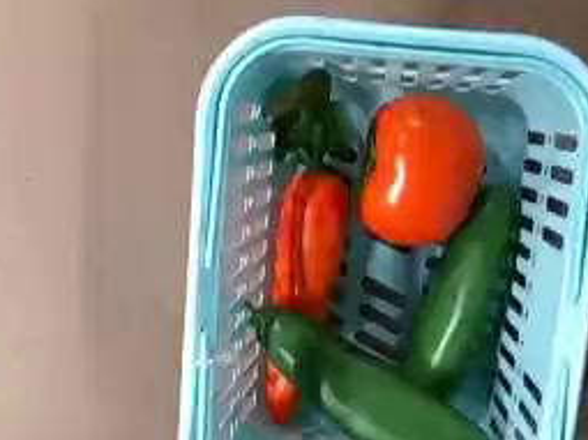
If you tore the picture into two strips with a vertical tear separating the tomato at 420,169 from the red pepper at 307,252, which strip would the tomato at 420,169 be on, the right or left strip? right
If the image were flipped top-to-bottom, would the red pepper at 307,252 lie to the right or left of the tomato at 420,169? left
Would a line sliding down from the top of the photo reach the tomato at 420,169 before the red pepper at 307,252? yes
